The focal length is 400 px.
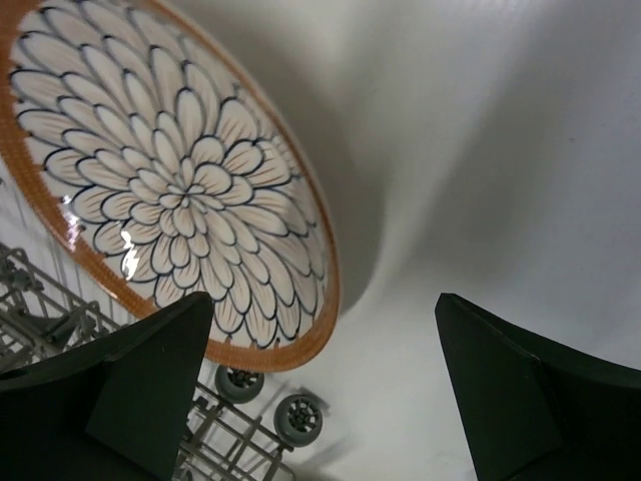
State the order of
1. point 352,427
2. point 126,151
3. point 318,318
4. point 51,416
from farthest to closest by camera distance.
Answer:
point 352,427, point 126,151, point 318,318, point 51,416

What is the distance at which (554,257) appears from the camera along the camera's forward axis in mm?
143

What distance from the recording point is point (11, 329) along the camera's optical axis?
0.249 meters

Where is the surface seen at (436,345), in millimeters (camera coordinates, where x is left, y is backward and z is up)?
(-55, -198, -50)

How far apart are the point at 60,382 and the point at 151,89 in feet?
0.512

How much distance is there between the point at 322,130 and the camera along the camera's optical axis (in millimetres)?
156

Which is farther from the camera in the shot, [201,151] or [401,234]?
[201,151]

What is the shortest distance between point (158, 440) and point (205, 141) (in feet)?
0.436

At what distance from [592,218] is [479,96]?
2.18 inches

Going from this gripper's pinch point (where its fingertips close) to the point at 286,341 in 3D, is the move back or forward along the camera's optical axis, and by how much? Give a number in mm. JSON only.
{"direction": "forward", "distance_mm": 64}

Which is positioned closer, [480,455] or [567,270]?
[480,455]

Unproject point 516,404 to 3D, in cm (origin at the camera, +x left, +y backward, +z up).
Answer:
(-4.1, -8.6, -3.5)

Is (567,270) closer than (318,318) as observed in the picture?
Yes

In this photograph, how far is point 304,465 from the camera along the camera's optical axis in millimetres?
381

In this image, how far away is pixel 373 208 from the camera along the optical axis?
0.167m

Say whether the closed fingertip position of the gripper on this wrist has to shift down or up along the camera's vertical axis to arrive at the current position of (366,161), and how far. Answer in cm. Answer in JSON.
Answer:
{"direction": "up", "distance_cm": 5.4}

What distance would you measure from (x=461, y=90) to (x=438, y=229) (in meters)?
0.055

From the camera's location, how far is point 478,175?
0.138 meters

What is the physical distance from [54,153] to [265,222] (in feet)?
0.425

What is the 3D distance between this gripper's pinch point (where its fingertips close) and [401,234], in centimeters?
4.7

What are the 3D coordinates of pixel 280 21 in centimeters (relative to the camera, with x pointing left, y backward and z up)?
(1.7, -13.8, 7.9)

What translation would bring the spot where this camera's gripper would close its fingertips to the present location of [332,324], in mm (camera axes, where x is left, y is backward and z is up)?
(-5, -29, -14)

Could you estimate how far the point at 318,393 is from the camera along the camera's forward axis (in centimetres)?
28.2

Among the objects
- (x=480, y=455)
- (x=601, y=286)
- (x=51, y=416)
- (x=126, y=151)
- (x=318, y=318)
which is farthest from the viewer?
(x=126, y=151)

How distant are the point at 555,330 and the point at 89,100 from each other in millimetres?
246

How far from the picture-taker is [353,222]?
6.96 inches

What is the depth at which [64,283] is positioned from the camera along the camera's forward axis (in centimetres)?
36.6
